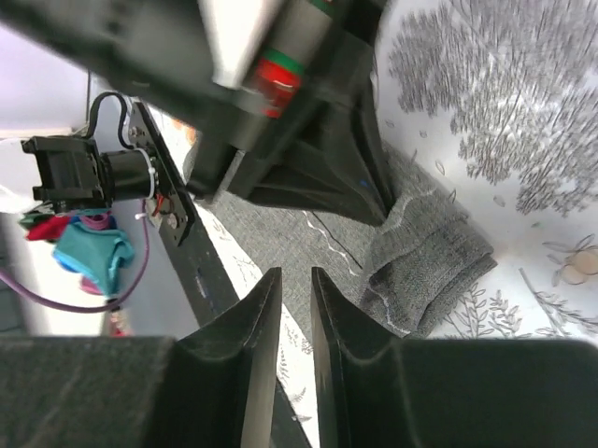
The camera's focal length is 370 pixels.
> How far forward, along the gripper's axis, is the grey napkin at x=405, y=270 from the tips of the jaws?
around 2.2 centimeters
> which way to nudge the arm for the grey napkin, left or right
right
